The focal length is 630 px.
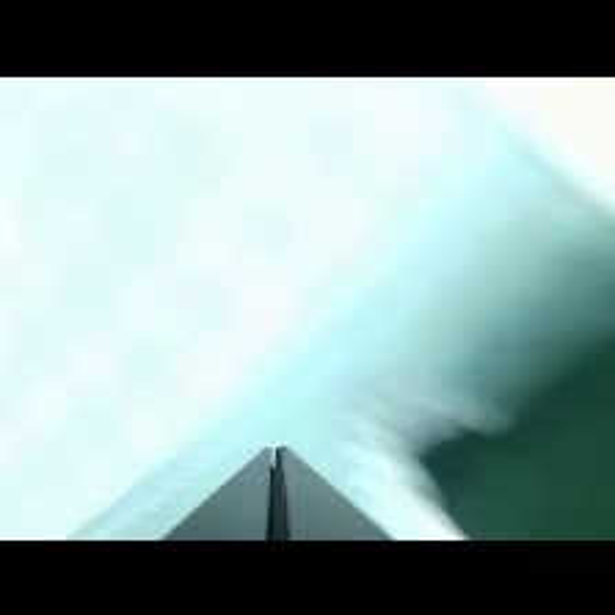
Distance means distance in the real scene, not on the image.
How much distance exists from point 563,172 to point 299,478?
0.31 metres

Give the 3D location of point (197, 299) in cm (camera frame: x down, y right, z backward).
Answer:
(-0.6, -8.6, -48.8)

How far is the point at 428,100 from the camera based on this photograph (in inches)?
16.66

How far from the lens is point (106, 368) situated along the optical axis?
52.4 cm

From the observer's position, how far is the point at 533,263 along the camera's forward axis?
408mm

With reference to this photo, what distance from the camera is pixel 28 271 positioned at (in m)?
0.53

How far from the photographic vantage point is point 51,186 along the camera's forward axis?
51.4 cm

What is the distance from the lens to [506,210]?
1.349ft

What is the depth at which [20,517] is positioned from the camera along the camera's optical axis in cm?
56.9

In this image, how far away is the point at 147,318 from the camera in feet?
1.66

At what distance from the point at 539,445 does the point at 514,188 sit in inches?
6.43

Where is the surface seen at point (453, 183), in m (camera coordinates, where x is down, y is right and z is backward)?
(-0.080, 0.094, -0.420)

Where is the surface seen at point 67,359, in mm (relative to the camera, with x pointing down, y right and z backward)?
(45, -208, -536)

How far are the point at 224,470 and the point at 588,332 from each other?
0.28 meters

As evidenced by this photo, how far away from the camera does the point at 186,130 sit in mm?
471

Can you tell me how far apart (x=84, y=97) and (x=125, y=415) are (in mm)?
257

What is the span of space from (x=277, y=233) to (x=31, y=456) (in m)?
0.32

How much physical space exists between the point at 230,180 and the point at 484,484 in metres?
0.28
